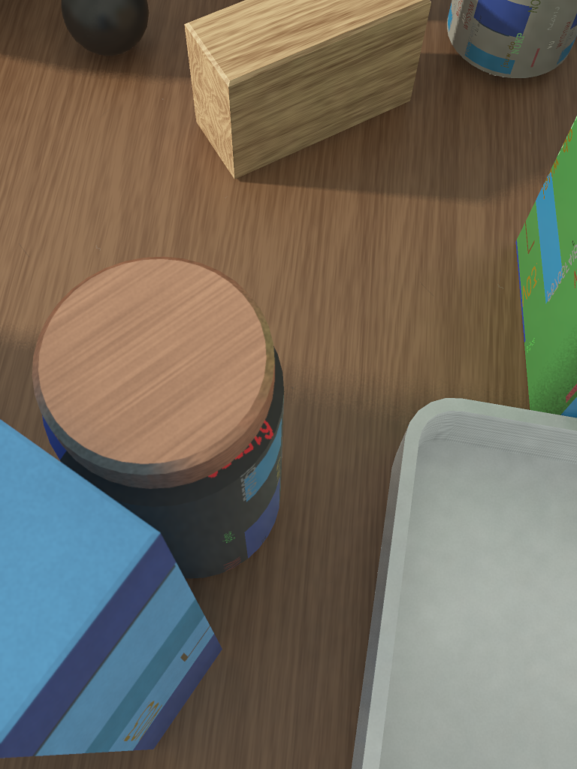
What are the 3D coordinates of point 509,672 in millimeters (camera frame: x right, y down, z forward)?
(76, 99, 281)

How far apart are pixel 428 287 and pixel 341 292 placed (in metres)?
0.037

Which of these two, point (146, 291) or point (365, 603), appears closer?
point (146, 291)

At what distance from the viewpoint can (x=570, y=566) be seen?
0.973 feet

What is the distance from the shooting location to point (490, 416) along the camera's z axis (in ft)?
0.938

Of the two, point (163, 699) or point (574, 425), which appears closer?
point (163, 699)

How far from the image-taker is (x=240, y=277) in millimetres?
346

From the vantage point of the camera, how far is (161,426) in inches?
7.41

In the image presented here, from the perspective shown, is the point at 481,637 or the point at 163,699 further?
the point at 481,637

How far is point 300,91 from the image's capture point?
0.338m

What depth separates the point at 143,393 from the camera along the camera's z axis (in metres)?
0.192

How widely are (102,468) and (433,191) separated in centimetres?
23.4

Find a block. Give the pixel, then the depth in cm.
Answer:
(299, 71), 32.8 cm

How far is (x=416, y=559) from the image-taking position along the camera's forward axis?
29.7 centimetres

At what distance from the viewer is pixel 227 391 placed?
0.631ft

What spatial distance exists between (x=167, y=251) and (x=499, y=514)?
0.572 feet

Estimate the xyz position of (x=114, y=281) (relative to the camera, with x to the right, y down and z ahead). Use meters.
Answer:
(-0.043, -0.026, 0.204)

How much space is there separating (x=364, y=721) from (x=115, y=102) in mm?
290
